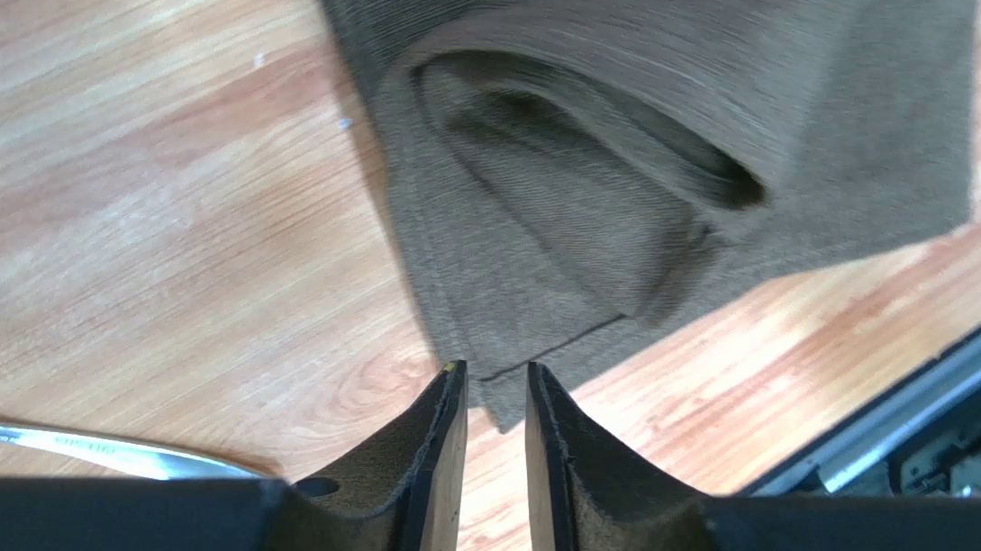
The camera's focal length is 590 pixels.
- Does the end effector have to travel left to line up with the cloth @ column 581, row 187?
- no
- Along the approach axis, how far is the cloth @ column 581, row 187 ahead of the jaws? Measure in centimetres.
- about 7.6 cm
